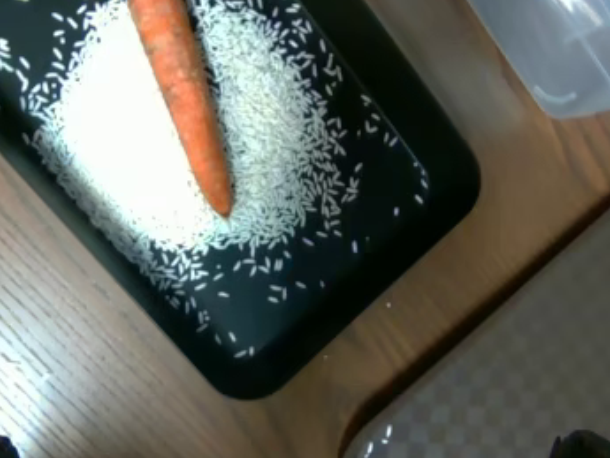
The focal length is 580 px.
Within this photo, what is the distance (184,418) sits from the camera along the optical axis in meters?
0.314

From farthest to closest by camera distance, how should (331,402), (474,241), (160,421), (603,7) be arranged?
(474,241), (331,402), (160,421), (603,7)

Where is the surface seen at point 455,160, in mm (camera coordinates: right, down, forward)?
(85, -39, 334)

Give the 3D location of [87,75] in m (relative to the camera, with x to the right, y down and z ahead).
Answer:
(-0.113, -0.079, 0.298)

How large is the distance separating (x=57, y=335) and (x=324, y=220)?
0.522ft

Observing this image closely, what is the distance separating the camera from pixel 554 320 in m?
0.378

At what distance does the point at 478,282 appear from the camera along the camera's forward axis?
0.365 metres

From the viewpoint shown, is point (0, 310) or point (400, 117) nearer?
point (0, 310)

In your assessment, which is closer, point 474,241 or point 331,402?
point 331,402

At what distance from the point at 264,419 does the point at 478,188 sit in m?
0.181

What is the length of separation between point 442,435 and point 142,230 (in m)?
0.222

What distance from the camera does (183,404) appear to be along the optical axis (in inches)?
12.36

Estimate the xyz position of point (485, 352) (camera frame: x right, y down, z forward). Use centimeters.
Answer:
(11.4, 7.9, 36.3)

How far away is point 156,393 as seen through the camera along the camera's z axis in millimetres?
310

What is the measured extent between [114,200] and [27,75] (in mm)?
76

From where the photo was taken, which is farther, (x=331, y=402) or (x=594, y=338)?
(x=594, y=338)

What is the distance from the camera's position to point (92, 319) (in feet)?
0.988

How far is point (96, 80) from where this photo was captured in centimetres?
29.9

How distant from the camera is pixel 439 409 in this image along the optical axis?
35.4 centimetres

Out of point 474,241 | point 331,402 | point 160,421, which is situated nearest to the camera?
point 160,421

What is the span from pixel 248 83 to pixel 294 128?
0.035m

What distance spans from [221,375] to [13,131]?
168mm

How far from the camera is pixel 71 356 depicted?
0.298 m
